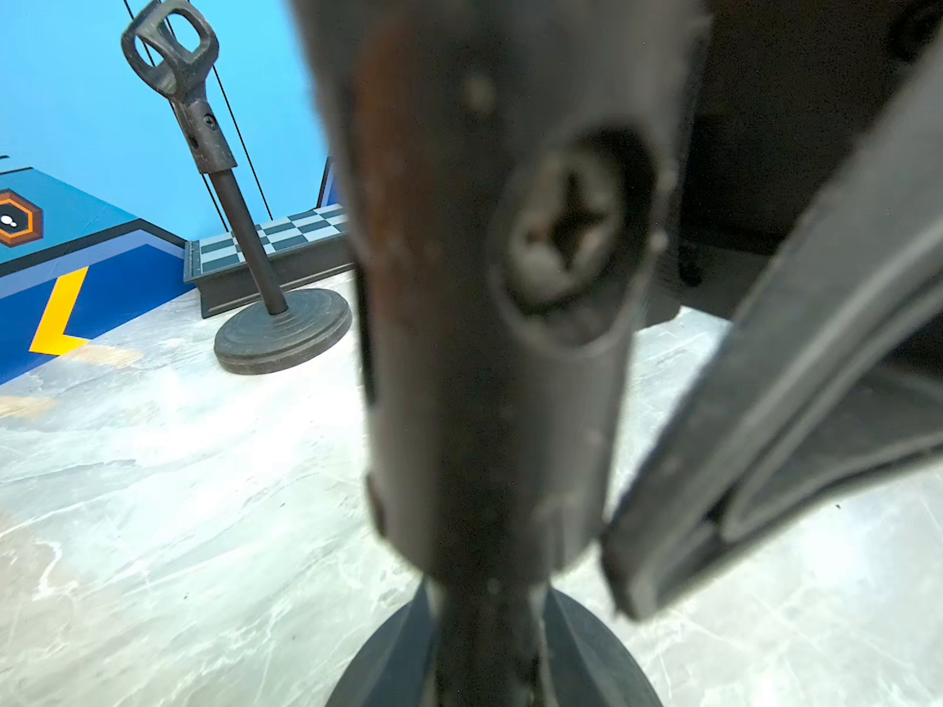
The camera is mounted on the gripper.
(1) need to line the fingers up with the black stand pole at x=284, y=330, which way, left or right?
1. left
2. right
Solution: 1
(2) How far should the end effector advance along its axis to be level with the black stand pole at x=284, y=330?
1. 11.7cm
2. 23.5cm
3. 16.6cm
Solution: 2
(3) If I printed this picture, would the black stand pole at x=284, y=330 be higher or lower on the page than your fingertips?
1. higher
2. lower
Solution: 1
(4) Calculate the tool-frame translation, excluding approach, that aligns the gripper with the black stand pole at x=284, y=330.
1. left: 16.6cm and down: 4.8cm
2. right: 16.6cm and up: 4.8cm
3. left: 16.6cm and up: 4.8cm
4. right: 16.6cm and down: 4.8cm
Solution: 1
